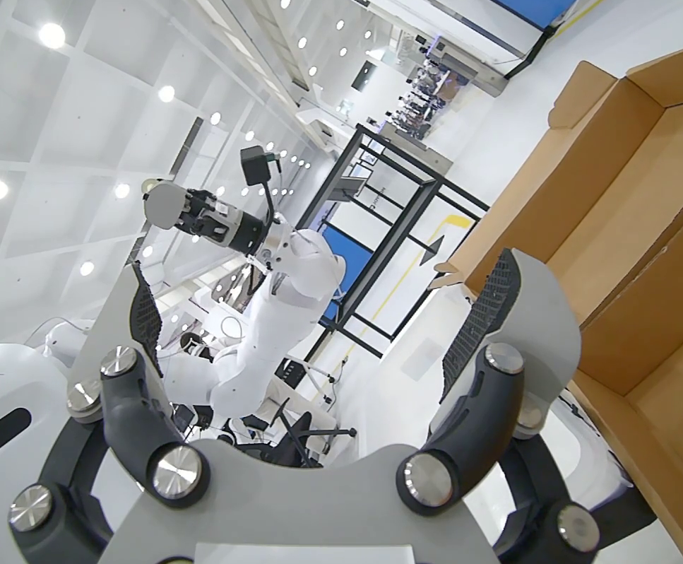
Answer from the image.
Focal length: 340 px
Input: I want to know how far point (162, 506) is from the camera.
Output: 6.1 cm.
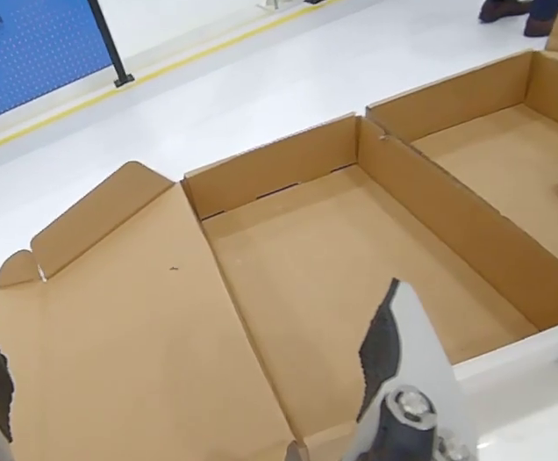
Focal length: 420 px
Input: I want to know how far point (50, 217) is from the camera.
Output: 157.1 cm.
